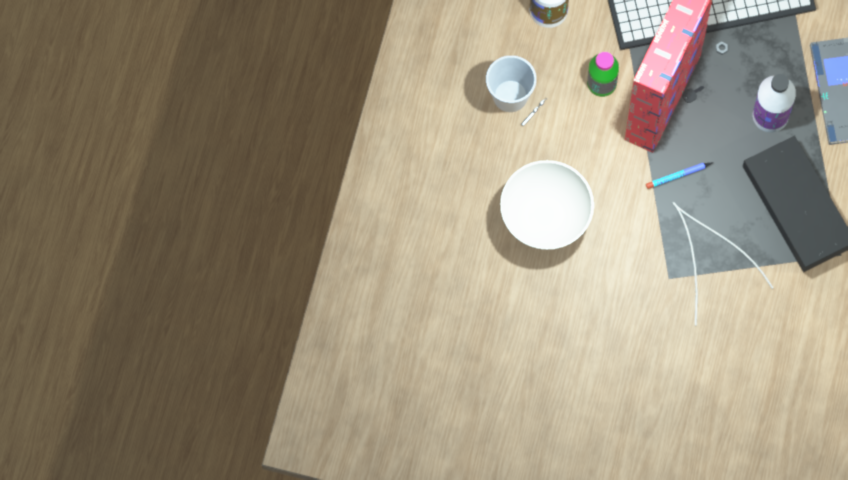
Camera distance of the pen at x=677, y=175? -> 500 centimeters.
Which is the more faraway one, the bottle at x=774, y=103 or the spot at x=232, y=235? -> The spot at x=232, y=235.
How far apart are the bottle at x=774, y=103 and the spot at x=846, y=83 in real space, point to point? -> 20 centimeters.
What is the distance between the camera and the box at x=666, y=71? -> 475 centimeters.
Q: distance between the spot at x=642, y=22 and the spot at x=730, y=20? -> 16 centimeters.
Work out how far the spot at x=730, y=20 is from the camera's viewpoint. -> 508 centimeters.
